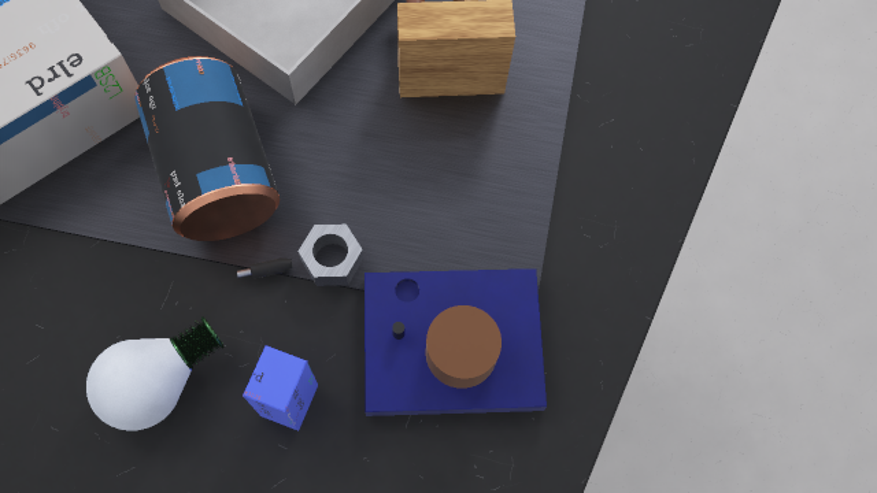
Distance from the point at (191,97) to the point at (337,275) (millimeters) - 154 mm
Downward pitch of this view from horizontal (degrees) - 70°
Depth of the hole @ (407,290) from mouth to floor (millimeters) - 6 mm
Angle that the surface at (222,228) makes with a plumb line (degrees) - 0°
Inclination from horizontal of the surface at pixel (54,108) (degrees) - 90°
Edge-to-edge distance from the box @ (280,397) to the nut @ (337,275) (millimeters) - 64 mm
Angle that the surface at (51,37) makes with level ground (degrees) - 0°
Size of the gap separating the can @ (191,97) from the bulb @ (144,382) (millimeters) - 58 mm
